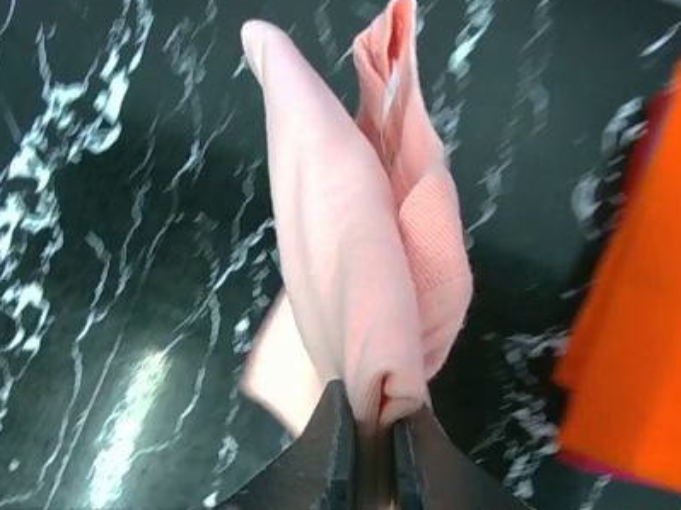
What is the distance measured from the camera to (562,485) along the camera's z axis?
14.45 inches

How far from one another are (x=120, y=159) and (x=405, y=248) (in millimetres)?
320

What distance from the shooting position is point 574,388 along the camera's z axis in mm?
318

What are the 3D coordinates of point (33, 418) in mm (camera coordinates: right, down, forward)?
(-186, 100, 408)

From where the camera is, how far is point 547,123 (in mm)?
403

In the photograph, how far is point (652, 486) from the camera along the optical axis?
0.361 meters

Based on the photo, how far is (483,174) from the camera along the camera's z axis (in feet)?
1.318

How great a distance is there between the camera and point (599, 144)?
15.63 inches

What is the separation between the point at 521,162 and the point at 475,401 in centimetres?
14.5

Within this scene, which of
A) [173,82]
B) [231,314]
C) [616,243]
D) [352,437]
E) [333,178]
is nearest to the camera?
[352,437]

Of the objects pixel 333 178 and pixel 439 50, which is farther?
pixel 439 50

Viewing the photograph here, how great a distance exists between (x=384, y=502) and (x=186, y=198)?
1.045 ft

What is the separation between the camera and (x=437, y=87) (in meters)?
0.414

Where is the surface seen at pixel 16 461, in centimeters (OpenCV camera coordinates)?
(-19.6, 12.5, 40.5)

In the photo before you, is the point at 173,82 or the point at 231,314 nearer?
the point at 231,314

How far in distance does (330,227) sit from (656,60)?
1.106 ft

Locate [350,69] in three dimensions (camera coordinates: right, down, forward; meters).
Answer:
(0.007, -0.113, 0.420)

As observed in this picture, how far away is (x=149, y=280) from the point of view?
41.4cm

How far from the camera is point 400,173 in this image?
166mm

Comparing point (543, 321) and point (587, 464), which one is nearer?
point (587, 464)

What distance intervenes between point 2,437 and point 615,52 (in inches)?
17.30

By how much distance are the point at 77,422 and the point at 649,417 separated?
322 mm

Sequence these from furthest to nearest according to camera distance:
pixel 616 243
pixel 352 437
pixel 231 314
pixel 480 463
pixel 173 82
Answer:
pixel 173 82 > pixel 231 314 > pixel 480 463 > pixel 616 243 > pixel 352 437
